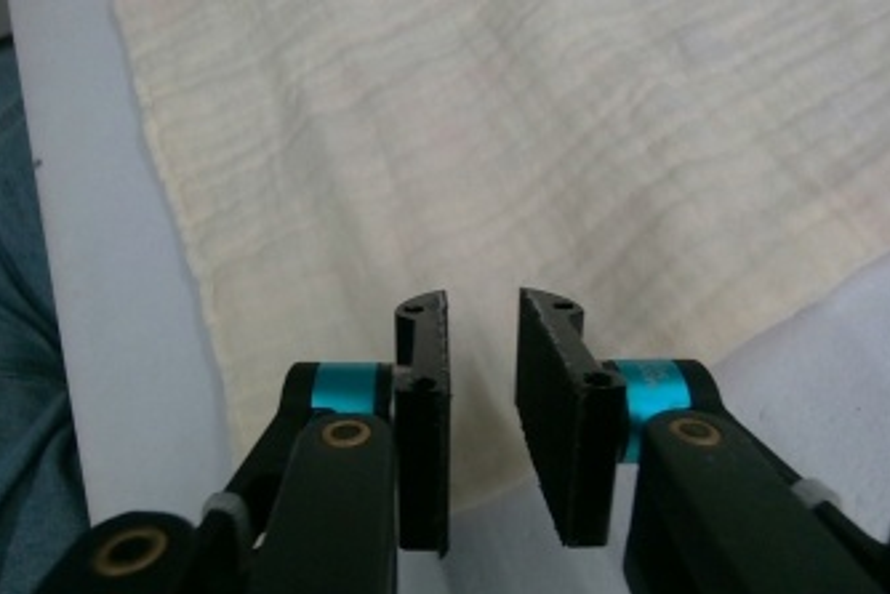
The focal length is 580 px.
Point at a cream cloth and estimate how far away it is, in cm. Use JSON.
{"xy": [656, 158], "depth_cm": 14.2}
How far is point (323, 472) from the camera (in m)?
0.06
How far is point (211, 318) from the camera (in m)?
0.14
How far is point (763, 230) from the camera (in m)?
0.13
